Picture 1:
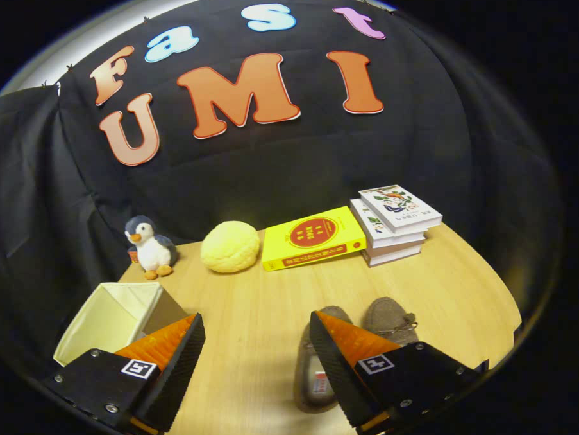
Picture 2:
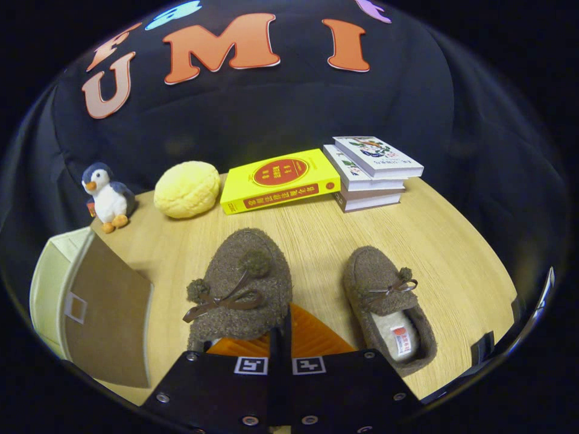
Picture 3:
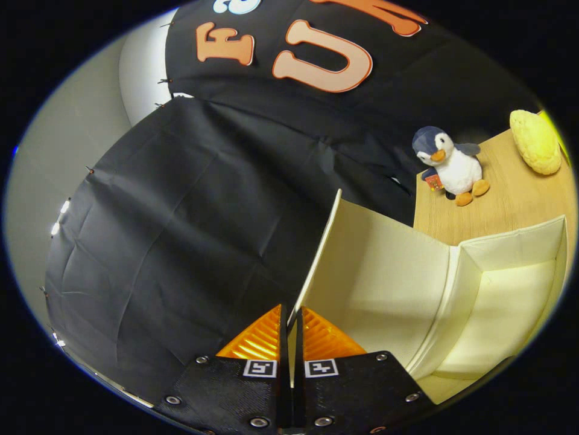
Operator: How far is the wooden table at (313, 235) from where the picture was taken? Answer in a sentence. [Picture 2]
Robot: The z-distance from the camera to the wooden table at (313, 235) is 14.3 inches.
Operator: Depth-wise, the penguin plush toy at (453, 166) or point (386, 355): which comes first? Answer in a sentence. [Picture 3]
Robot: In the comparison between the penguin plush toy at (453, 166) and point (386, 355), the closer to the camera is point (386, 355).
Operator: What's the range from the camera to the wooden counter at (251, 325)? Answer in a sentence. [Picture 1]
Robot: In camera coordinates, the wooden counter at (251, 325) has a depth of 14.5 inches.
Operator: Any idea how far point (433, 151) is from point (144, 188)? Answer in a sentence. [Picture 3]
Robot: The 3D distance between point (433, 151) and point (144, 188) comes to 36.5 inches.
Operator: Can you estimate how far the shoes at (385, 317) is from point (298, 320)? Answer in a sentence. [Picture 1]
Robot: In the real scene, point (298, 320) and the shoes at (385, 317) are separated by 7.0 inches, point to point.
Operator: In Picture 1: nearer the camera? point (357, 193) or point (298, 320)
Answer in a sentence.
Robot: Looking at point (357, 193) and point (298, 320), what sits nearer the lens is point (298, 320).
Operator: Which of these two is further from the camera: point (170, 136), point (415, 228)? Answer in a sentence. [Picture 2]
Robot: Depth comparison of point (170, 136) and point (415, 228): the farther is point (170, 136).
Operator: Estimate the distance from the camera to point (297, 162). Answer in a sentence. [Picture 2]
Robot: Seen from the camera, point (297, 162) lies at a depth of 18.7 inches.
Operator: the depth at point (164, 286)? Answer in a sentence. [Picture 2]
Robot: The picture puts point (164, 286) at a depth of 10.7 inches.
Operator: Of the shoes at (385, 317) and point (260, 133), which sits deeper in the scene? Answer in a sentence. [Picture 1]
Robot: For the shoes at (385, 317) versus point (260, 133), the deeper object is point (260, 133).
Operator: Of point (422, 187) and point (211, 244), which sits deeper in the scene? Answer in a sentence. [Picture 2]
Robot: Comparing point (211, 244) and point (422, 187), the more distant object is point (422, 187).
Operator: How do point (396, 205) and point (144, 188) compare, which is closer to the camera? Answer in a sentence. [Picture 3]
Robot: Comparing how far point (396, 205) and point (144, 188) are from the camera, the nearer is point (144, 188).
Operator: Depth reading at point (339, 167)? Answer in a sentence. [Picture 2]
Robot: The range from the camera to point (339, 167) is 17.5 inches.
